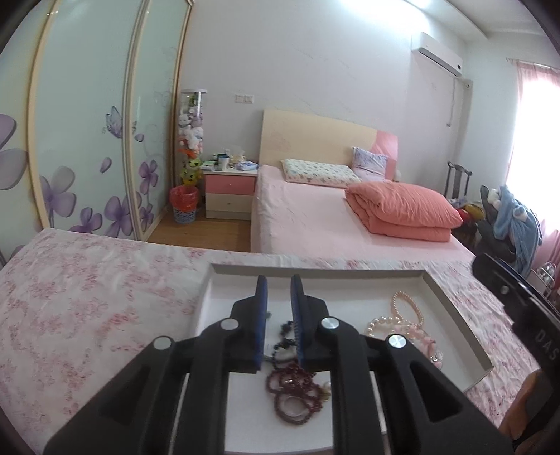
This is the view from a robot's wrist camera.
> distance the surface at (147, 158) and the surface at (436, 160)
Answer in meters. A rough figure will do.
Straight line: 3.22 m.
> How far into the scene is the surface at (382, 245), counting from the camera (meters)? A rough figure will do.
Close to 1.04 m.
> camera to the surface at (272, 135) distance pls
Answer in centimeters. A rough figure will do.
It's 192 cm away.
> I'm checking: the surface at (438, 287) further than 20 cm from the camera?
yes
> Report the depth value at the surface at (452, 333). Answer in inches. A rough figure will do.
Depth: 8 in.
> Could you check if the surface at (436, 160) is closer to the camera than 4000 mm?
yes
